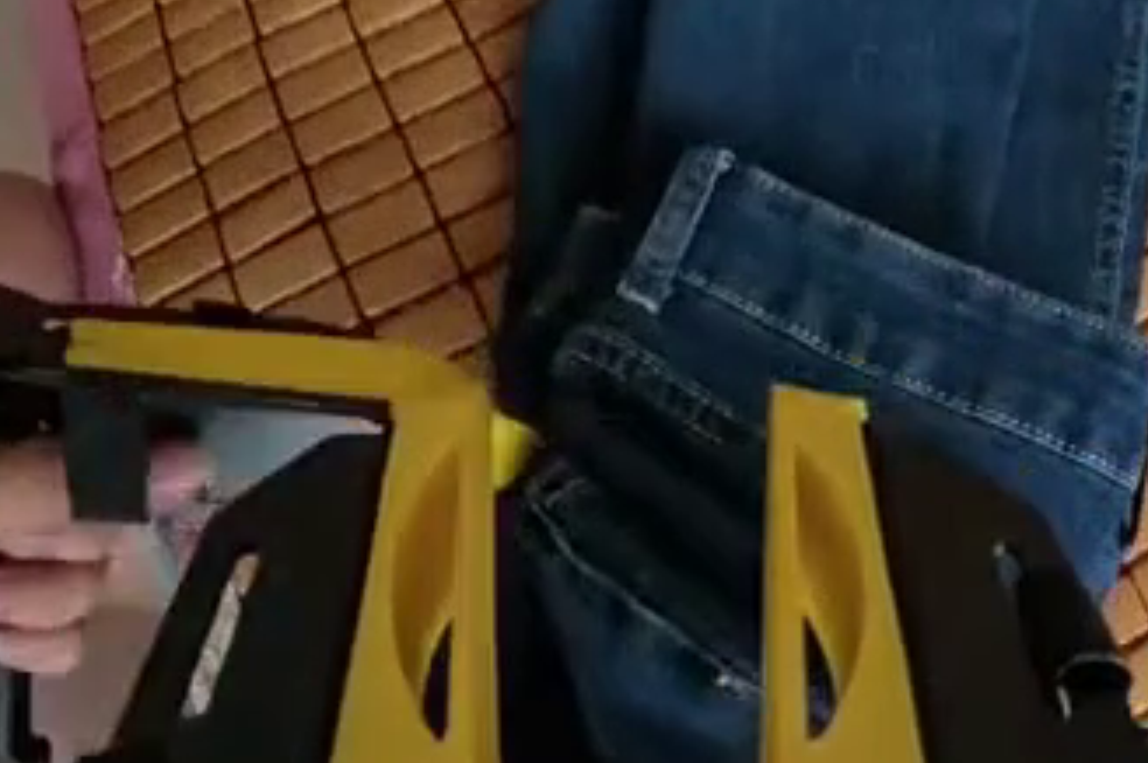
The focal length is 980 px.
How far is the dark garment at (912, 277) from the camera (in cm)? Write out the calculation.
Actual span ≈ 22.7 cm
Edge pixels: (515, 247), (1132, 294)
Span in the image = sqrt((1132 - 515)^2 + (294 - 247)^2) = 619 px
Depth = focal length * actual span / span in the image = 980 * 22.7 / 619 = 35.9 cm
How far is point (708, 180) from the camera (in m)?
0.309
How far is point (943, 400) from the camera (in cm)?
28.8
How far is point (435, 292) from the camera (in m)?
0.364
